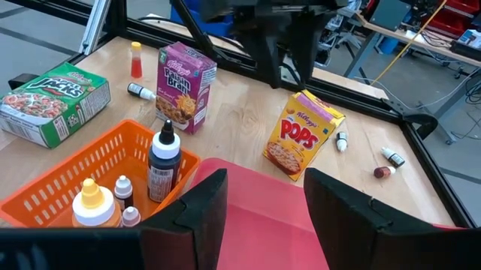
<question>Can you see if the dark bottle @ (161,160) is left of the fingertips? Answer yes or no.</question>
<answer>yes</answer>
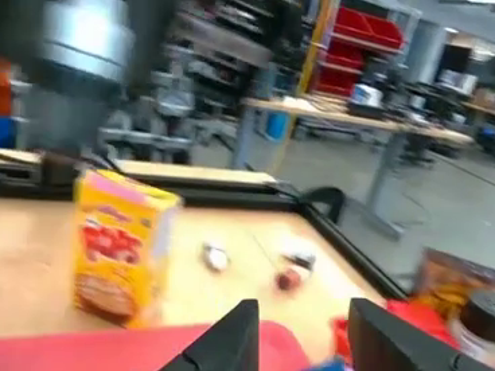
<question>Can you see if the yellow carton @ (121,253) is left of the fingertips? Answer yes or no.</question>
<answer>yes</answer>
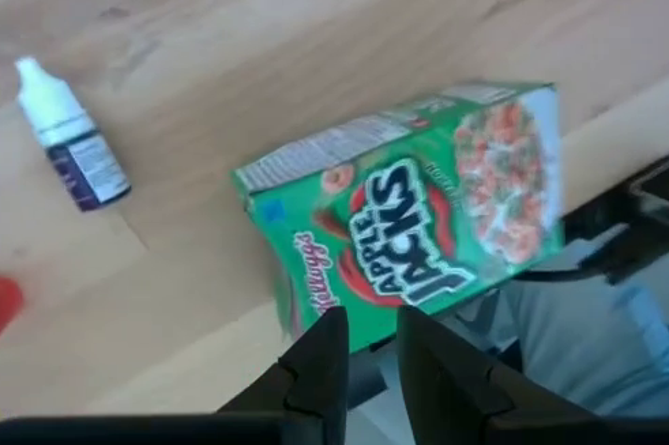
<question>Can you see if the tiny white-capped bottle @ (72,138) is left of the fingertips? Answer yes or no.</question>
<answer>yes</answer>
